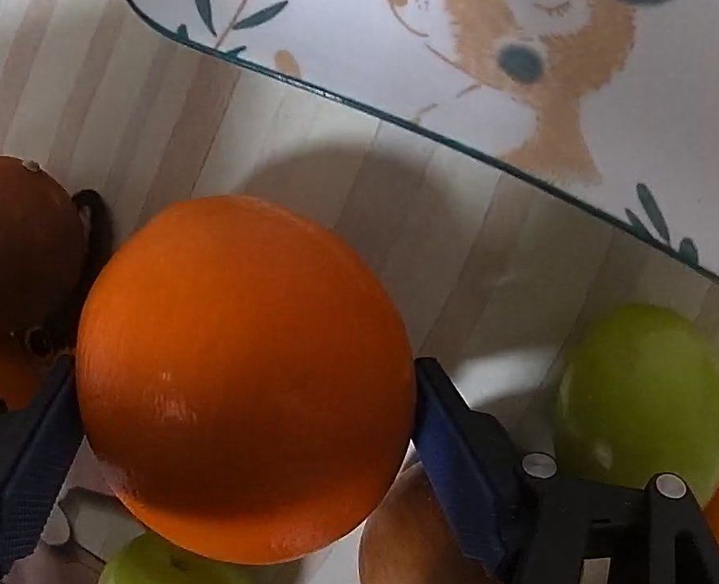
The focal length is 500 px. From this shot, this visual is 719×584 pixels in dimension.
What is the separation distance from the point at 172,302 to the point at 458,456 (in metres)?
0.053

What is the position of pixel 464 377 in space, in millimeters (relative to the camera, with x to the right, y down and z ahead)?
(32, 26, 147)

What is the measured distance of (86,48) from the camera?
13.5 cm

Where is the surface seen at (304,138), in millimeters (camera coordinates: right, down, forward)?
(-15, -43, 137)

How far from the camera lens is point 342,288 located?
85 mm

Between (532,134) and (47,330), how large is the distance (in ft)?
0.554

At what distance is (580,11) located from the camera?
4.60 inches

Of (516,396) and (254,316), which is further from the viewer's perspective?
(516,396)

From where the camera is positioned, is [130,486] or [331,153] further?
[331,153]

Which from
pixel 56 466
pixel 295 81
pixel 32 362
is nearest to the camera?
pixel 56 466

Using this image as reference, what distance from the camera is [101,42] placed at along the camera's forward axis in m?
0.135

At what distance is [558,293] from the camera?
14.0 centimetres

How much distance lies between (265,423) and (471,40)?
10.8 cm

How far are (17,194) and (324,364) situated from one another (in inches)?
3.87

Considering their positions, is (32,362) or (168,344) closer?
(168,344)

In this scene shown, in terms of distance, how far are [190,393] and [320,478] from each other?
0.086ft

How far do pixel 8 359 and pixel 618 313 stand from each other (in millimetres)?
176

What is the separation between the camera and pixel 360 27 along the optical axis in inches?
4.75

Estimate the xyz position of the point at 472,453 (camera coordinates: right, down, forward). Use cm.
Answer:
(1.9, 2.6, 7.8)

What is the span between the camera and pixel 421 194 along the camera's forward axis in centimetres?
13.8

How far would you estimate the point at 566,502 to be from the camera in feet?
0.225

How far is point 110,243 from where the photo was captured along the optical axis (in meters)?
0.147

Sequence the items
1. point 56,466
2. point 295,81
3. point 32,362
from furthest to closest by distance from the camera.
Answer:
point 32,362
point 295,81
point 56,466
